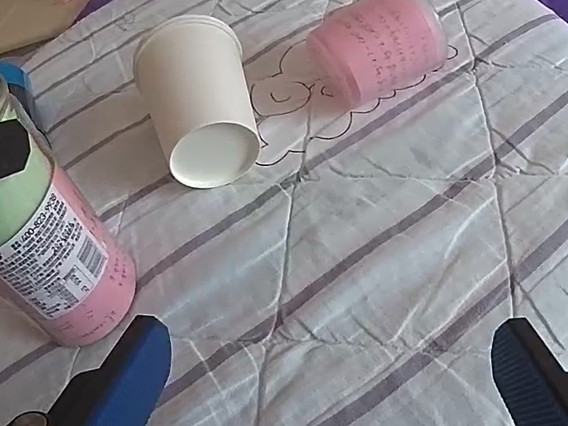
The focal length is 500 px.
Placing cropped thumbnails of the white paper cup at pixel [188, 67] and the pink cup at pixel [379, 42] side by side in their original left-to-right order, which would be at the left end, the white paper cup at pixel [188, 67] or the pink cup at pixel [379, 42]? The white paper cup.
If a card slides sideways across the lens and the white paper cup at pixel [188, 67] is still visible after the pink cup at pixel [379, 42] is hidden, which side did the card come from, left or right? Right.
